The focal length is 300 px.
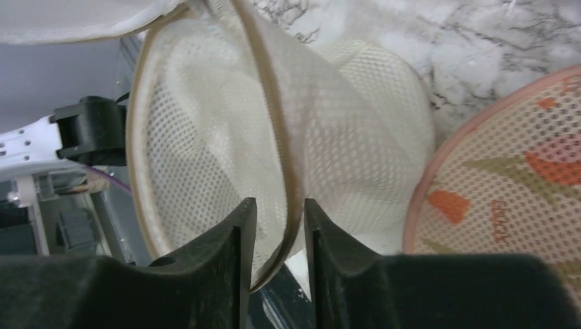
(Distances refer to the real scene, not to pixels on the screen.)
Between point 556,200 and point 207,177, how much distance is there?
0.194 meters

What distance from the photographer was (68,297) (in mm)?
31

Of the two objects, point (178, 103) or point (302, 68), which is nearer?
point (302, 68)

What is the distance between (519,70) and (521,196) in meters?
0.075

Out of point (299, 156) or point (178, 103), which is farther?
point (178, 103)

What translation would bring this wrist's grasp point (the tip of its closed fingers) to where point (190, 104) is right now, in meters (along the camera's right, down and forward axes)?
(-0.060, -0.059, 0.044)

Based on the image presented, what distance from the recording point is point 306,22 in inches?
10.45

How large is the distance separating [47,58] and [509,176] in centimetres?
73.7

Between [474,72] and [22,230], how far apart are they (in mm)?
2774

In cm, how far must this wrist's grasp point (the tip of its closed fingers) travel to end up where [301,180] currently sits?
2.9

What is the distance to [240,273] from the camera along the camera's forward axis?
0.311 ft

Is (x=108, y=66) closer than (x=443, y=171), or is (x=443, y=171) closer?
(x=443, y=171)

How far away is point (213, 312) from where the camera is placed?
6.6cm

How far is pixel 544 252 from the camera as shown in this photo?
0.133m

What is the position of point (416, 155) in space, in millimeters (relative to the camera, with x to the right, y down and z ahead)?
(74, -6, 178)

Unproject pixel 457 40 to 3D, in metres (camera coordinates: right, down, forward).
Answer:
(0.103, -0.079, 0.184)

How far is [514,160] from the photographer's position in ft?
0.456

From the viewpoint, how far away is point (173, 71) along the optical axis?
0.183 metres

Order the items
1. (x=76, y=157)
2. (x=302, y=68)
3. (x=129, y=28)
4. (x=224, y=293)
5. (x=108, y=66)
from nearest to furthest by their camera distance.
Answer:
(x=224, y=293), (x=302, y=68), (x=129, y=28), (x=76, y=157), (x=108, y=66)

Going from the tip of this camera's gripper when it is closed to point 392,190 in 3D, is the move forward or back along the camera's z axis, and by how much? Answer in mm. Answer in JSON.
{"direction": "forward", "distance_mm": 24}

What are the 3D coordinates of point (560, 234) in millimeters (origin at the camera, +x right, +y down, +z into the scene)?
(116, 29, 127)

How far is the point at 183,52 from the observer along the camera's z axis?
17.2 cm

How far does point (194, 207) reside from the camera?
21.4 cm

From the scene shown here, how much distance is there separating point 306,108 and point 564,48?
0.143 metres

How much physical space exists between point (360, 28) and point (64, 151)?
364 mm

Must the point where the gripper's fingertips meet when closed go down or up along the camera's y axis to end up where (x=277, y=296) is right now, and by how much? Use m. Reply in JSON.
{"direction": "down", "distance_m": 0.137}

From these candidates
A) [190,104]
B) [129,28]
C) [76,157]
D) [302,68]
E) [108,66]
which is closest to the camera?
[302,68]
